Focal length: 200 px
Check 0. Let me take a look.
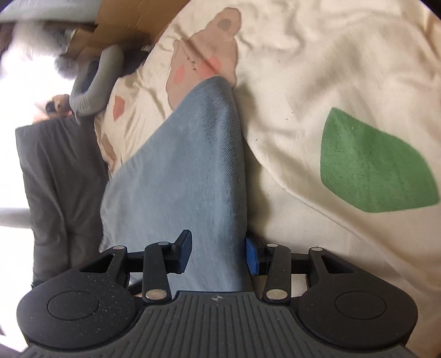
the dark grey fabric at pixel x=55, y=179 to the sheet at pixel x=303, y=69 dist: 83.7 cm.
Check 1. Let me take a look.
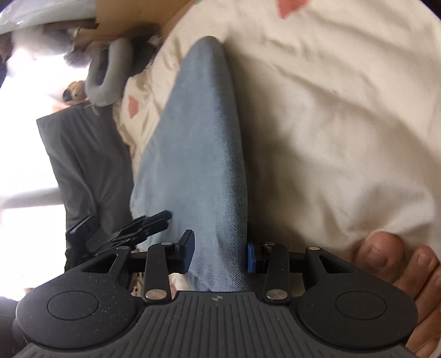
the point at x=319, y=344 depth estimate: 3.3 cm.
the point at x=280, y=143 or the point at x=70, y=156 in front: The point at x=280, y=143.
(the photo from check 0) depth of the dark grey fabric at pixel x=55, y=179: 59.5 cm.
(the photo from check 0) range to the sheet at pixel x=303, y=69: 12.5 cm.
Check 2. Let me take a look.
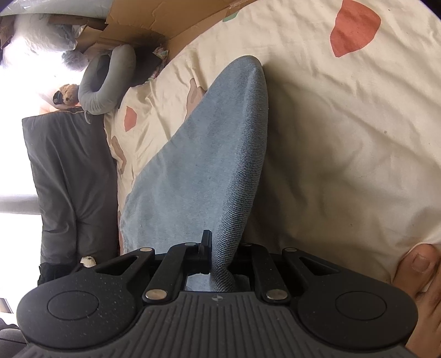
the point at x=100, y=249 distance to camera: 80.4 cm.
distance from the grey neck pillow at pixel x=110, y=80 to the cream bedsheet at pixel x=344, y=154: 64.7 cm.
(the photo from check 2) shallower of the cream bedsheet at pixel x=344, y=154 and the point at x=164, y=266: The point at x=164, y=266.
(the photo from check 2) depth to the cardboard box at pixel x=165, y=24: 40.3 cm.
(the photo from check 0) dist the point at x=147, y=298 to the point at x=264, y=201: 11.6 cm.
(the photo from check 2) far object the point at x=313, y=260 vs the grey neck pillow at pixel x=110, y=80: The grey neck pillow at pixel x=110, y=80.
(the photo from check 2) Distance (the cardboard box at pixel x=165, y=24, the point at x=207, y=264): 58.4 cm.
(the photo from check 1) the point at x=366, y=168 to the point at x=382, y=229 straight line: 3.4 cm.
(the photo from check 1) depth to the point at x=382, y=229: 7.8 cm.
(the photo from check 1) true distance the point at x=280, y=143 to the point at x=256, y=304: 11.9 cm.
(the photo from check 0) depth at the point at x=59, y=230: 62.8 cm.
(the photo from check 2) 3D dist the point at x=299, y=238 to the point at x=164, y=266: 13.9 cm.
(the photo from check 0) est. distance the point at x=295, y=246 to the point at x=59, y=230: 87.5 cm.
